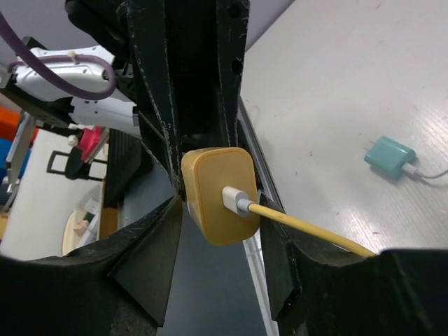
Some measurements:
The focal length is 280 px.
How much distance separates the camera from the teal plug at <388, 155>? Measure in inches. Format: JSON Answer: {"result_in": 13.7}
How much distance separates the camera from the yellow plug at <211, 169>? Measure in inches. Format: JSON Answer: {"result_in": 4.6}
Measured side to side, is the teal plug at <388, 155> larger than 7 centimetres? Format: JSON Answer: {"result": false}
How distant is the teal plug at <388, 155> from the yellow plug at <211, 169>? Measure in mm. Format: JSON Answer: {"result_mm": 314}
